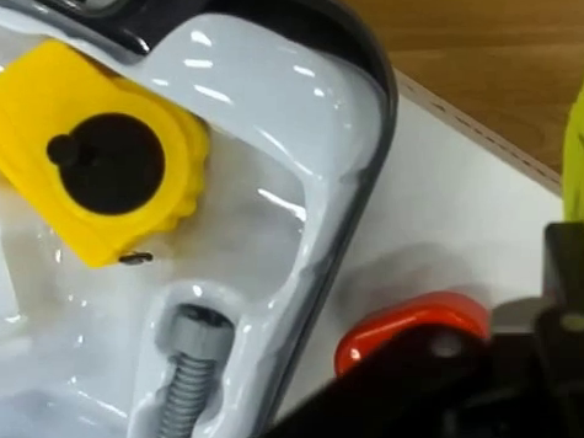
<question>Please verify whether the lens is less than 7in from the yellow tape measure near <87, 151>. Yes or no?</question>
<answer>No.</answer>
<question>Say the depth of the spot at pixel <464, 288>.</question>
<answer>Approximately 12.1in.</answer>
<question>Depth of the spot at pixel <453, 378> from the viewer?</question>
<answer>Approximately 4.4in.</answer>
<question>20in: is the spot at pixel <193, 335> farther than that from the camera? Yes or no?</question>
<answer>No.</answer>
